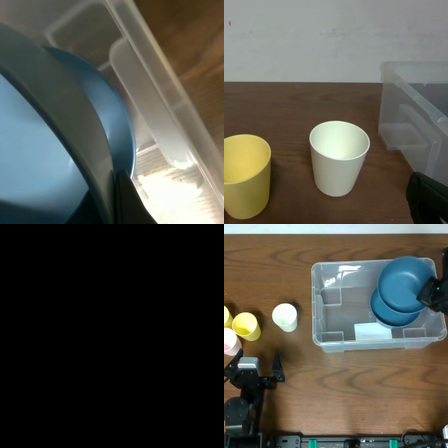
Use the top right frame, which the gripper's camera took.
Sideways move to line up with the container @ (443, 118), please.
Right 0.143 metres
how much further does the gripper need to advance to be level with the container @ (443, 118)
0.115 metres
